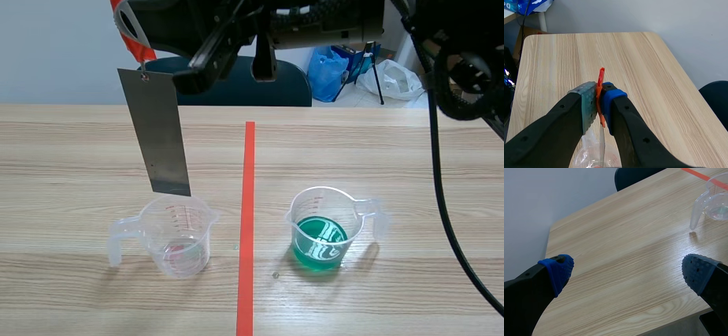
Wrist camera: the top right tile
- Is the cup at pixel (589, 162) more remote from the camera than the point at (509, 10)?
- No
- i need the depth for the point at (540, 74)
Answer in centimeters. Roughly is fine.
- Around 53cm.
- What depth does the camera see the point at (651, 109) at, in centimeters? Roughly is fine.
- Maybe 50cm.
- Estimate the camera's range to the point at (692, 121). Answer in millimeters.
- 485mm or so.
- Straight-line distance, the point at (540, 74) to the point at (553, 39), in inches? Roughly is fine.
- Somewhere around 8in.
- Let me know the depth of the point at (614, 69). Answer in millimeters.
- The point at (614, 69) sits about 590mm away.
